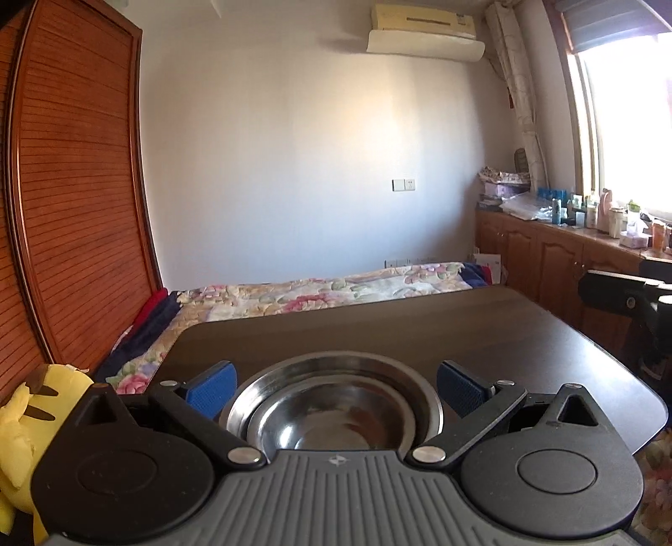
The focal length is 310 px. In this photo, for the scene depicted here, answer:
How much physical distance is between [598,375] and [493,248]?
6.466ft

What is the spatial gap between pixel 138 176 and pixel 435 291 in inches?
55.61

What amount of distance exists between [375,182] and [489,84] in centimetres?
133.9

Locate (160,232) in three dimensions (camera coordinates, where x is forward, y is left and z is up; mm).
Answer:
(2096, 1379, 463)

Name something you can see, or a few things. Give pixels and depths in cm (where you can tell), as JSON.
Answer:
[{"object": "floral cover", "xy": [336, 289], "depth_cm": 144.9}, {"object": "yellow plush toy", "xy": [25, 412]}, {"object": "dark wooden table", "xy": [420, 331], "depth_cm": 49.0}]

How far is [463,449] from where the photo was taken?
0.204ft

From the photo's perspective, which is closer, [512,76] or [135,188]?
[135,188]

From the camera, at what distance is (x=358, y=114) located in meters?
1.968

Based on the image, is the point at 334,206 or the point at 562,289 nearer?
the point at 562,289

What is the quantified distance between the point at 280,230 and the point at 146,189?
1.130m

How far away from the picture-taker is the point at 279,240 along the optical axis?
2221mm

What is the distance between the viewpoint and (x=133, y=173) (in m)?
1.054

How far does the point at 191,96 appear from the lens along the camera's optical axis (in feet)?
5.858

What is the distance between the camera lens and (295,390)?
0.283m

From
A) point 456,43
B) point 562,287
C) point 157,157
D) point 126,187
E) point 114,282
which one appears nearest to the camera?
point 114,282

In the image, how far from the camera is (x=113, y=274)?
93.6cm

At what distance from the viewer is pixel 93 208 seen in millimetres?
807

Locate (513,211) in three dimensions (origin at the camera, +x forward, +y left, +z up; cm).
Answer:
(176.3, -112.8, 52.5)
